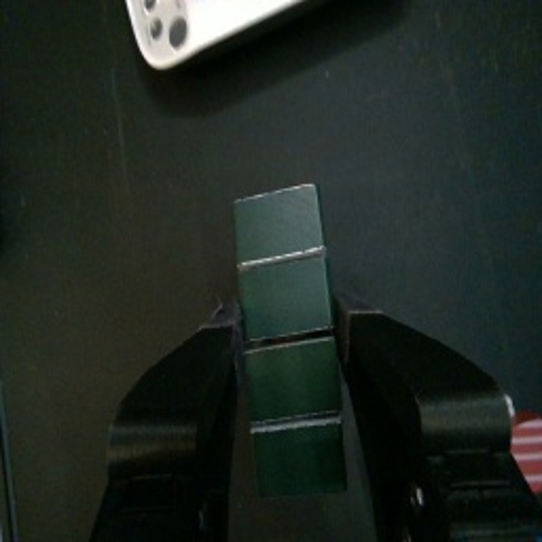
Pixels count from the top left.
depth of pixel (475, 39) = 18.5cm
